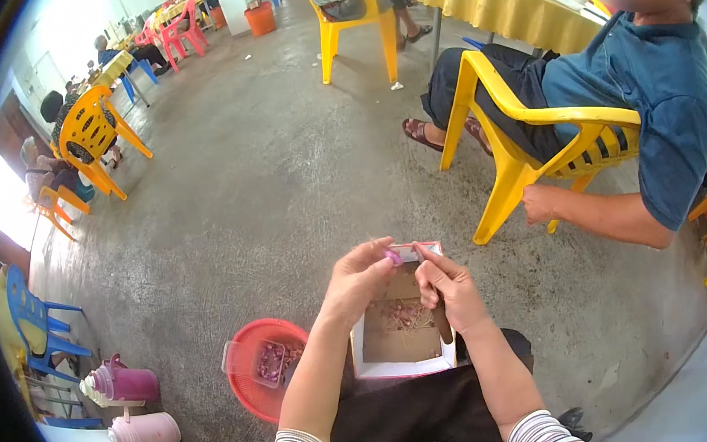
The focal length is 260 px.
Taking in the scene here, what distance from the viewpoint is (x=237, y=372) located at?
0.70 metres

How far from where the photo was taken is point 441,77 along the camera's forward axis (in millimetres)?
718

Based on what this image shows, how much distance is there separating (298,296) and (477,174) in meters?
0.87

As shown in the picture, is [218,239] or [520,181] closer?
[520,181]

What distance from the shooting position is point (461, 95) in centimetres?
67.7

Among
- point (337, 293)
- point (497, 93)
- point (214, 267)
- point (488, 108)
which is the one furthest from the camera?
point (214, 267)

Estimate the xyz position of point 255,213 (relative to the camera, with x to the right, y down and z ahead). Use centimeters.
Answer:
(-42.4, -3.4, 108.2)

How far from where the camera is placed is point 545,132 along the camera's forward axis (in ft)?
1.51

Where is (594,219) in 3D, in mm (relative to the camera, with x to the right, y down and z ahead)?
(396, -2, 295)

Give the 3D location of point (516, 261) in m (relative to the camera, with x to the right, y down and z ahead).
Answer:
(0.604, 0.155, 0.836)

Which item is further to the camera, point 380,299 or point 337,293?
point 380,299

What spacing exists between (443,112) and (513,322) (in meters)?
0.78

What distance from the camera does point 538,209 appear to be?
1.432 ft

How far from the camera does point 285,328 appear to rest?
0.75 m

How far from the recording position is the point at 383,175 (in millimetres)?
1069

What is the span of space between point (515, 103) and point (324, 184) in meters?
0.81

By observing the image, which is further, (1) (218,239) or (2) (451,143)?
(1) (218,239)

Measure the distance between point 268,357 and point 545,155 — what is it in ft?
3.42

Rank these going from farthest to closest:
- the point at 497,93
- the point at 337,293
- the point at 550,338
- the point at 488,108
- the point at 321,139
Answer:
1. the point at 321,139
2. the point at 550,338
3. the point at 488,108
4. the point at 497,93
5. the point at 337,293

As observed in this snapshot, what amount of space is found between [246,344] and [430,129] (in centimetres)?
110.9

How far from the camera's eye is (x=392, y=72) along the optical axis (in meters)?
1.30

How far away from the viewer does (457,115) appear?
2.488 ft

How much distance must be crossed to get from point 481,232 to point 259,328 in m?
0.81
